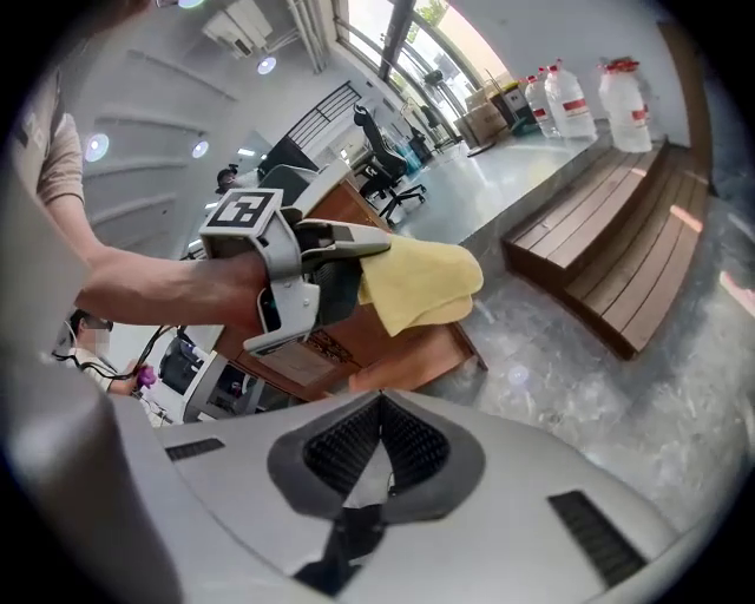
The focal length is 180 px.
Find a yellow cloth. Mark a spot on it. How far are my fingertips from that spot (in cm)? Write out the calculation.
Where the fingertips would meet: at (370, 385), depth ≈ 10.7 cm
Yellow cloth: at (418, 282), depth ≈ 20.6 cm
Ahead = object depth - fingertip depth = 20.6 - 10.7 = 9.9 cm
Right of the fingertips ≈ 5.0 cm
Down from the fingertips ≈ -7.6 cm
Straight-line distance = √(ahead² + right² + down²) = √(9.9² + 5.0² + (-7.6)²) = 13.4 cm
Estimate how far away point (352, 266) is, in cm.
20.3
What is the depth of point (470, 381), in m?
0.632
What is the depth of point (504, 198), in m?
0.705
